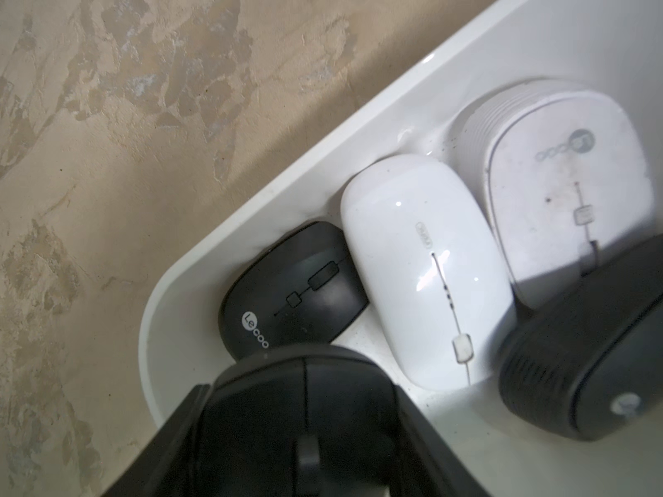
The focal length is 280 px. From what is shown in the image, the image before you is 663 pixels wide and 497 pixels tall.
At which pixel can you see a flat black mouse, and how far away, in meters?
[292, 288], 0.140 meters

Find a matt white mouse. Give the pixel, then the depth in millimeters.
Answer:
(559, 180), 120 millimeters

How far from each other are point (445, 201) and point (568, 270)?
5.5 cm

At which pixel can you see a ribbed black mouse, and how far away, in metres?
(603,336), 0.109 metres

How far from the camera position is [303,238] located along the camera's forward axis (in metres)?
0.142

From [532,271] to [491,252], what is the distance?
2.0 centimetres

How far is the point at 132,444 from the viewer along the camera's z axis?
7.74 inches

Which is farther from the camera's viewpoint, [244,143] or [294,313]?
[244,143]

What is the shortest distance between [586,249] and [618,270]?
1.1 cm

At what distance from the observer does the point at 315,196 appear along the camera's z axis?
127 mm

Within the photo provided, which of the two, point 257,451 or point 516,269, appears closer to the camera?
point 257,451

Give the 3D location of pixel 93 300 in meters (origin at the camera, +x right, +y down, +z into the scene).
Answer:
(-0.182, 0.037, 0.194)

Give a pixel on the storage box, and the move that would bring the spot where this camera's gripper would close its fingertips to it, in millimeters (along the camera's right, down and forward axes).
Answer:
(176, 280), offset (-55, -36, 16)

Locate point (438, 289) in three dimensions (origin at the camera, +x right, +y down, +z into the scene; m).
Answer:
(0.042, 0.015, 0.119)

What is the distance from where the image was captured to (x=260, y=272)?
14.3cm

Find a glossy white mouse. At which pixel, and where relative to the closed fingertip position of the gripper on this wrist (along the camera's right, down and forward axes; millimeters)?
(422, 266), offset (47, -41, 22)

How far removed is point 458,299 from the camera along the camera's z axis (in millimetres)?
120

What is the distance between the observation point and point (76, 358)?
0.200 metres

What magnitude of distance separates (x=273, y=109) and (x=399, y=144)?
0.080 meters

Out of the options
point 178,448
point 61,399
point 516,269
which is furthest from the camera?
point 61,399

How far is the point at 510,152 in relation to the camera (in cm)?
12.1

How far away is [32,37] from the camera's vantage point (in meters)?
0.188
